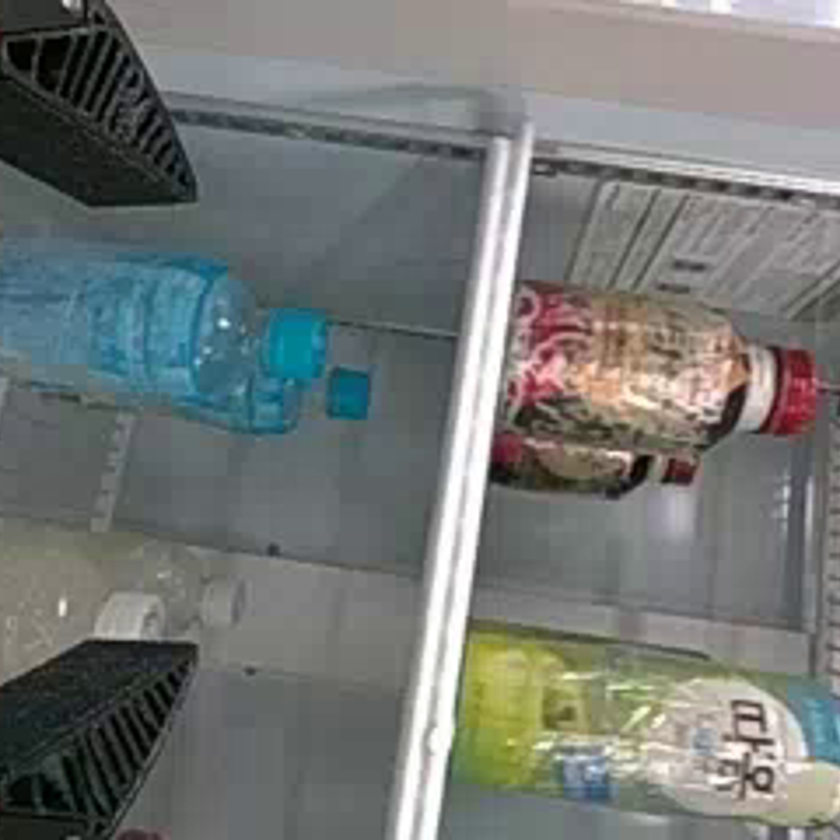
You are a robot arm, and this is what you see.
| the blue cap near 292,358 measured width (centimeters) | 2.6 |
